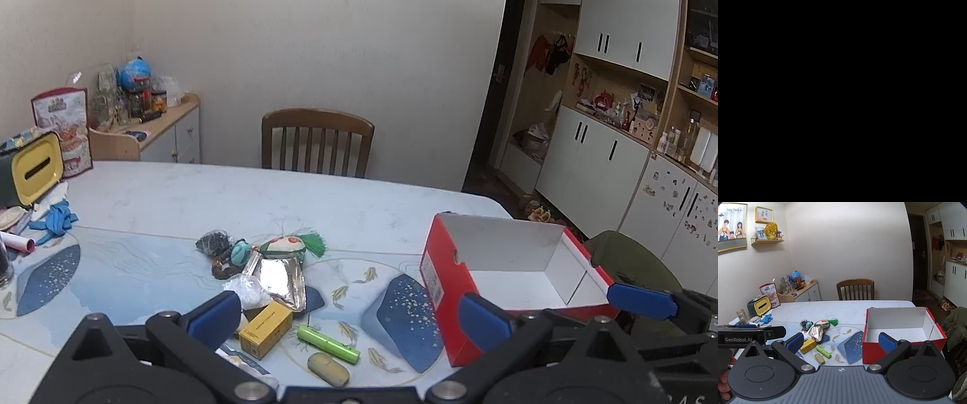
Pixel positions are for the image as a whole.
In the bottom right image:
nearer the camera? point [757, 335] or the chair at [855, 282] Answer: point [757, 335]
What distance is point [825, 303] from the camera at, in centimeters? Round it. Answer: 89cm
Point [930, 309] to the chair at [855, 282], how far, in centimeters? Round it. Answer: 172cm
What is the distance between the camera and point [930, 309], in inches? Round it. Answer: 72in
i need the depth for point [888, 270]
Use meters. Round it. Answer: 1.31m
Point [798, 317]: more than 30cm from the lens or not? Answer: yes
